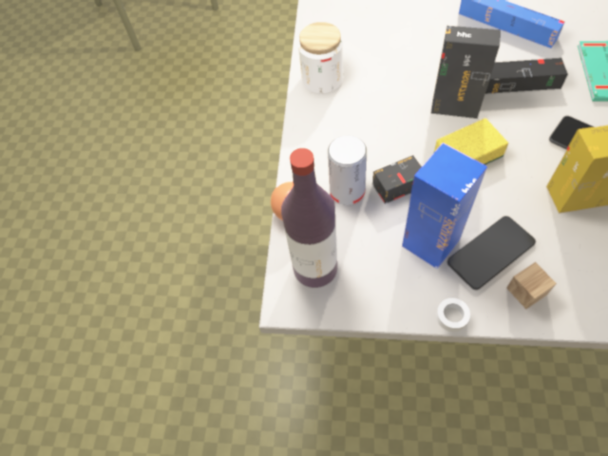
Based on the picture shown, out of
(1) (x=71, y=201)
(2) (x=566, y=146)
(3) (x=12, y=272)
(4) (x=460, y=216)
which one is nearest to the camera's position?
(4) (x=460, y=216)

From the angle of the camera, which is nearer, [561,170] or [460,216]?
[460,216]

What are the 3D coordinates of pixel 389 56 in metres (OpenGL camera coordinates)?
(0.184, 0.371, -1.135)

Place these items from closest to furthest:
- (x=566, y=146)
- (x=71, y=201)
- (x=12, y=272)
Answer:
1. (x=566, y=146)
2. (x=12, y=272)
3. (x=71, y=201)

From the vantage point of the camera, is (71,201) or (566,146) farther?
(71,201)

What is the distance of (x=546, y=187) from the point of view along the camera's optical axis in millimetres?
937

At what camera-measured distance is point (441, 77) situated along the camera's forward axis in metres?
0.960

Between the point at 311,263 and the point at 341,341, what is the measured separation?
0.740 metres

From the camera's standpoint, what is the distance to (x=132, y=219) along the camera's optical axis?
1739mm

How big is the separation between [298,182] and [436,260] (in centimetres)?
31.7

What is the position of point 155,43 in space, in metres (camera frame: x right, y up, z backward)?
(-0.617, 0.767, -2.178)

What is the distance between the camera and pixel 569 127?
99.2 centimetres

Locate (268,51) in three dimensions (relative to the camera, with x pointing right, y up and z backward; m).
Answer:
(-0.143, 0.706, -2.102)

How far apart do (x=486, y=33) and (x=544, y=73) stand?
0.678 feet

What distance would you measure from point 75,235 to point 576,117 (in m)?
1.481

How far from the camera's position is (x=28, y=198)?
5.962 ft

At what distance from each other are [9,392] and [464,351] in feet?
4.178

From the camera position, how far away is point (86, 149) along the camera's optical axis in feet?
6.266

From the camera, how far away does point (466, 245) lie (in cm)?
88.2

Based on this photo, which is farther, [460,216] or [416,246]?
[416,246]

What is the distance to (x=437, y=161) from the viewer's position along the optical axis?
28.77 inches

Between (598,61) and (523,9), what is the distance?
187mm

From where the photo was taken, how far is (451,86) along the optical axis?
0.973m
